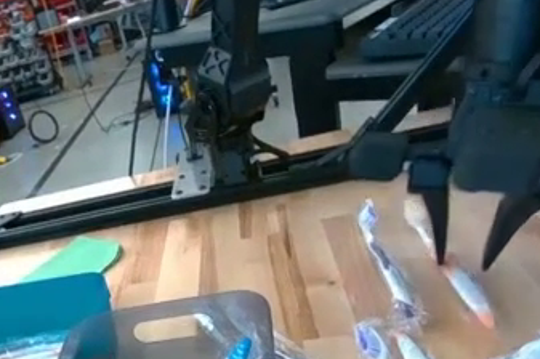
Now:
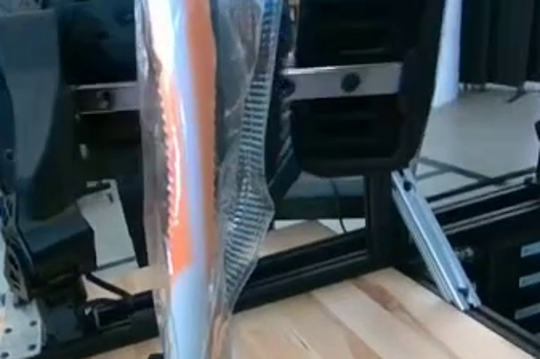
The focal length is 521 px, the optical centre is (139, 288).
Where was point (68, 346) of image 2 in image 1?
[233, 188]
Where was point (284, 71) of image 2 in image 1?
out of view
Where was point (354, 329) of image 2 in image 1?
hidden
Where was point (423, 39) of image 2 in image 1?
moved
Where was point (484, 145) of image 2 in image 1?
out of view
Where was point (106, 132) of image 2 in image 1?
out of view
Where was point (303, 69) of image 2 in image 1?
out of view
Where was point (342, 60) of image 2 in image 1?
moved
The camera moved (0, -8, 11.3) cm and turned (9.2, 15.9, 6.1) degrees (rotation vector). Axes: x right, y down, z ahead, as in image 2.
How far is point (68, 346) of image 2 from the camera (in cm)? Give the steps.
Match in image 1: (233, 188)
Lens distortion: small
With the camera's turn undone = (233, 188) rotated by (-9.2, -15.9, -6.1) degrees = (80, 272)
Disparity in y = 272 - 346 = -74 px
Pixels from centre = 272 - 288 = -16 px
Depth = (focal length · move down - pixels from centre · move ahead) / disparity = (521 · (-8) - (-16) · 11.3) / (-74) = (-4168 - (-180.8)) / (-74) = -3987.2 / (-74) = 53.9 cm
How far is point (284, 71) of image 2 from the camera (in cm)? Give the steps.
Match in image 1: out of view, so can't triangulate
Depth by eye ≈ 16.5 cm
